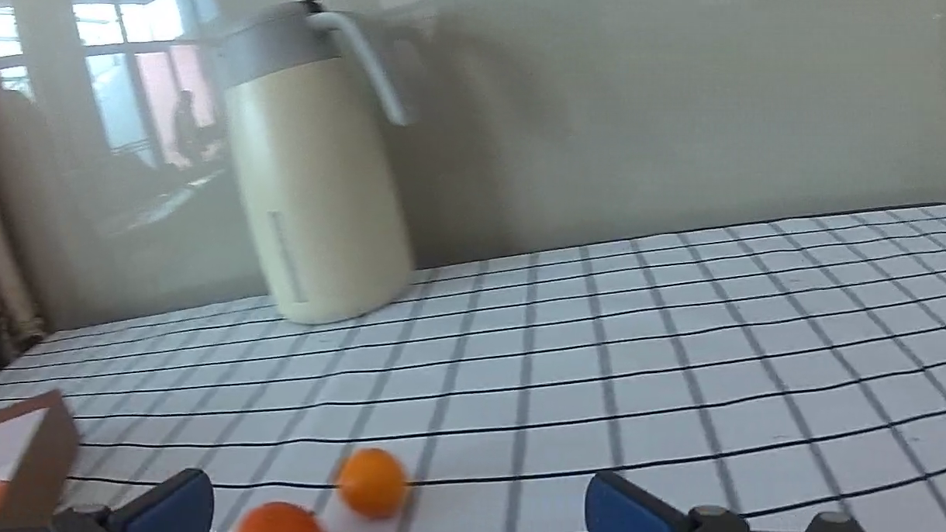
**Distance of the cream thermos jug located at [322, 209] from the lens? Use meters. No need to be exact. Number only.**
0.45

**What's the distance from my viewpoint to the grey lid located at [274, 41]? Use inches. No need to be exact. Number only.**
16

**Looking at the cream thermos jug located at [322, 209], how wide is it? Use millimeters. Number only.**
125

